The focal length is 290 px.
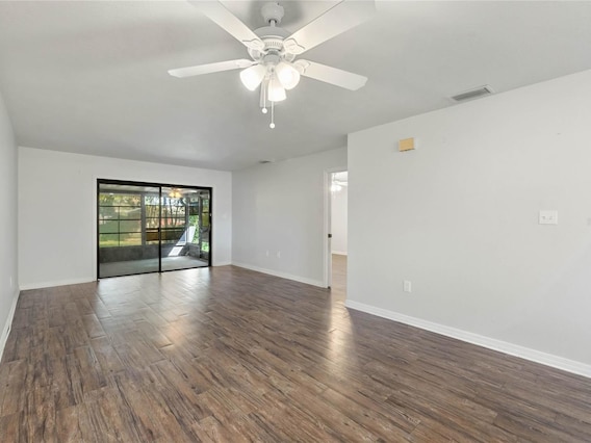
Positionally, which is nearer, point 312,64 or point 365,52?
point 312,64

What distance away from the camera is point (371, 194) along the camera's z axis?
3.81 m

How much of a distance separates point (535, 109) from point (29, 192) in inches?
279

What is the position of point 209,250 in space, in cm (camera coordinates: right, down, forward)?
(-215, 72, 717)

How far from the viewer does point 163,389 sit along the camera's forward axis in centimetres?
213

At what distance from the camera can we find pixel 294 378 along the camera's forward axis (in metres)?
2.30

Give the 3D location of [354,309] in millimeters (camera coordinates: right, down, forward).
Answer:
(801, 1207, 3973)

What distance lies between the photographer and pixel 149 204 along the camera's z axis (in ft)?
21.0

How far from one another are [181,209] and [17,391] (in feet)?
16.8

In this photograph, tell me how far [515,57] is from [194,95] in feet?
8.77

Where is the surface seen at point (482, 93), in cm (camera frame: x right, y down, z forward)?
(175, -120, 274)

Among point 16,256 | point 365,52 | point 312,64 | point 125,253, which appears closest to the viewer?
point 312,64

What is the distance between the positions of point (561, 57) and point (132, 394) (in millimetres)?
4003

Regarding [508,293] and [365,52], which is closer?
[365,52]

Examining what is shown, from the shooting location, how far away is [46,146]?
15.6 feet

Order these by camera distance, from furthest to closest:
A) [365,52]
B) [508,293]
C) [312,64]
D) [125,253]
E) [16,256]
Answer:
[125,253] > [16,256] > [508,293] > [365,52] > [312,64]

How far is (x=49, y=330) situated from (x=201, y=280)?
261cm

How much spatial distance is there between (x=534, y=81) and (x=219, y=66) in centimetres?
268

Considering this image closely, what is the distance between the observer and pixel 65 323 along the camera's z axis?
3.32 m

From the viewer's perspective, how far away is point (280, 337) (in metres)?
3.05

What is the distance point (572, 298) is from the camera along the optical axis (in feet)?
8.06

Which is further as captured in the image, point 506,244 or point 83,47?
point 506,244

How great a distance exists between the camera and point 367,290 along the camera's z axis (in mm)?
3865
